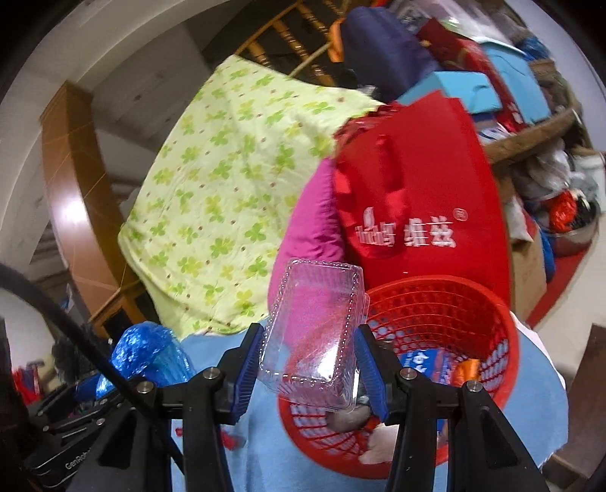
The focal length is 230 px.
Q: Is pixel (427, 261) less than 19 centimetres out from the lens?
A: nope
